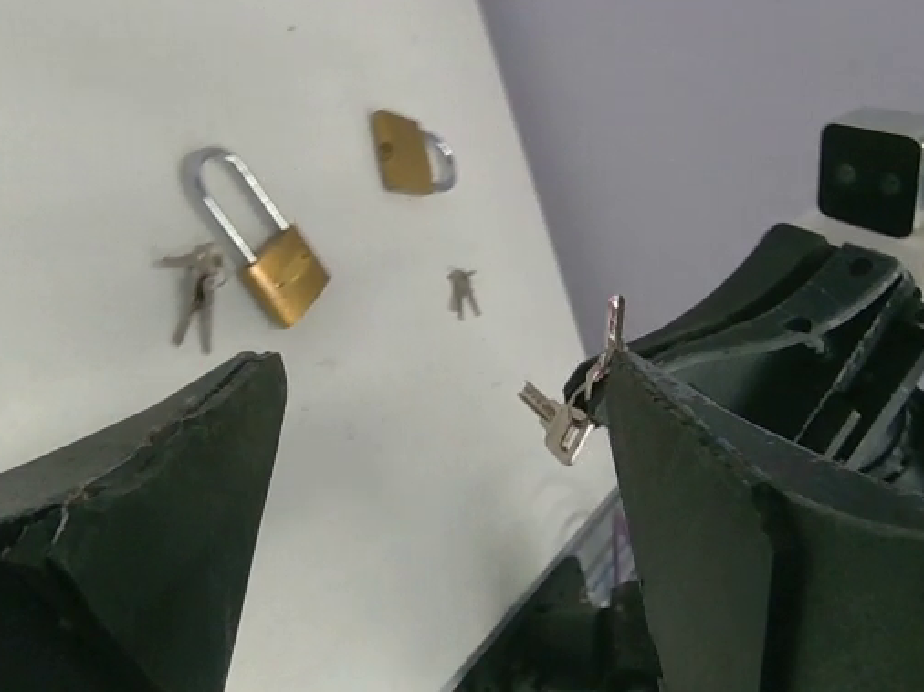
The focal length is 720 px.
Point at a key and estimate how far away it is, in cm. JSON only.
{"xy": [568, 426], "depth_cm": 22.3}
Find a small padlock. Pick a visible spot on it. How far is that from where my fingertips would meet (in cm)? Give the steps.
Where the fingertips would meet: at (441, 366), depth ≈ 14.9 cm
Small padlock: at (283, 276), depth ≈ 44.2 cm
Ahead = object depth − fingertip depth = 44.2 − 14.9 = 29.3 cm
Right of the fingertips ≈ -9.7 cm
Down from the fingertips ≈ -2.0 cm
Total distance = √(ahead² + right² + down²) = √(29.3² + (-9.7)² + (-2.0)²) = 30.9 cm
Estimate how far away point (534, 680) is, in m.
0.553
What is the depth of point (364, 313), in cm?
51.9
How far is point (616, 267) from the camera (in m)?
0.826
